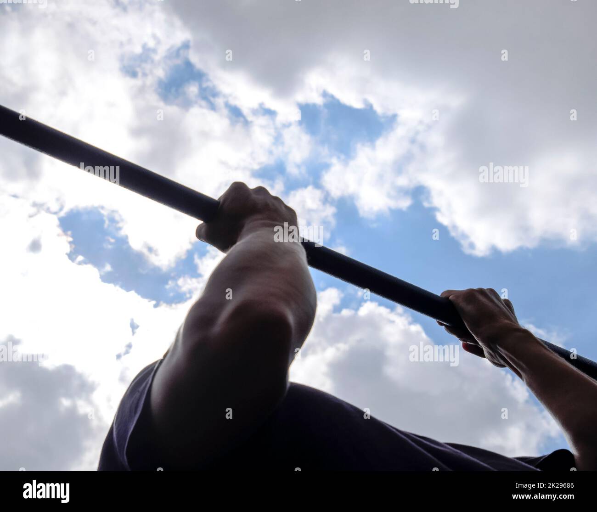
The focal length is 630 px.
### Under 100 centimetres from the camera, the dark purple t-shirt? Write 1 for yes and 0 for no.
1

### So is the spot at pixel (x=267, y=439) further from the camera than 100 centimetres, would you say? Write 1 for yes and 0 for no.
0

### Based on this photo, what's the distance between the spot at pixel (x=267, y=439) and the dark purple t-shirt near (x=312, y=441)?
5.4 centimetres

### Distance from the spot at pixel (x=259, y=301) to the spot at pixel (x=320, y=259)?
30.0 centimetres

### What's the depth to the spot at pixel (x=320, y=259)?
79.6 centimetres

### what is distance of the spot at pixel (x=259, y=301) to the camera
50.4 centimetres

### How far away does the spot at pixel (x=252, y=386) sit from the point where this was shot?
49.6 centimetres

